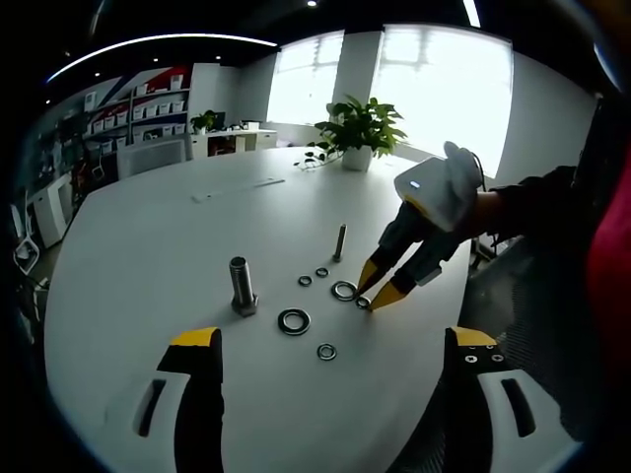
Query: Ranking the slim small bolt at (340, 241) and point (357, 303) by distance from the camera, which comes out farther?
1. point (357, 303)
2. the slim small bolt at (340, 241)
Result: 2. the slim small bolt at (340, 241)
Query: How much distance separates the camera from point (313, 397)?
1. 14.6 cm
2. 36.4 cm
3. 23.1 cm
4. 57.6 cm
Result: 1. 14.6 cm
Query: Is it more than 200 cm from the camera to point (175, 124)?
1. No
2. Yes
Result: 2. Yes
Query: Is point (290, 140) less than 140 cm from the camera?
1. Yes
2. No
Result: 2. No
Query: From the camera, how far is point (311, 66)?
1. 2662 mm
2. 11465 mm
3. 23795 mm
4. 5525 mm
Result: 1. 2662 mm
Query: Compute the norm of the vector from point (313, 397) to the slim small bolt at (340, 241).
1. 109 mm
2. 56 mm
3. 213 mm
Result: 3. 213 mm
